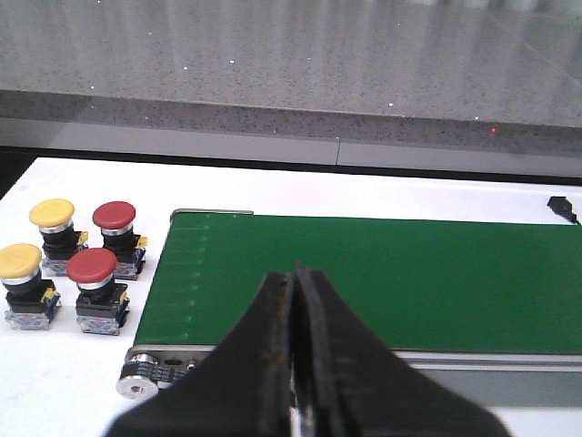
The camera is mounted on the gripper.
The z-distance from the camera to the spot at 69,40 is 729mm.
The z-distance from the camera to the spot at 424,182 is 625mm.
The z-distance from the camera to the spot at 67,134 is 610mm.
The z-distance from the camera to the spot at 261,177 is 613mm.
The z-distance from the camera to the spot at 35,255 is 369mm.
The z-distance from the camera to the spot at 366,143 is 605mm.
